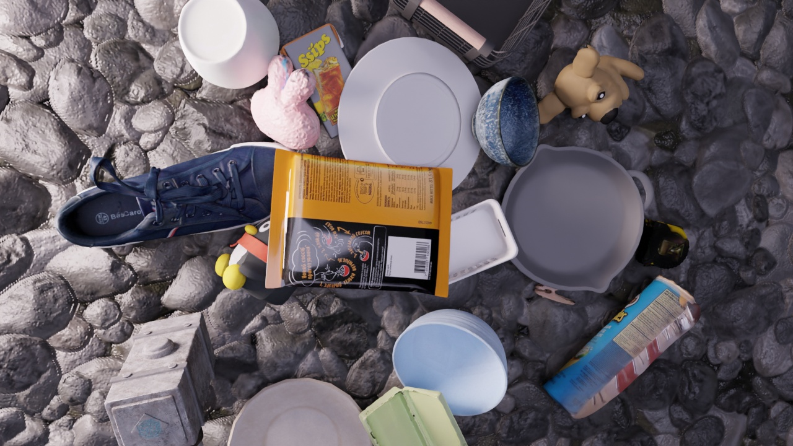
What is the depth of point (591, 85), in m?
0.686
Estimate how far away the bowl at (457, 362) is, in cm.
74.4
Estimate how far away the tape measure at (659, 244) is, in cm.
80.0
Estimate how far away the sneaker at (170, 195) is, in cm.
66.7
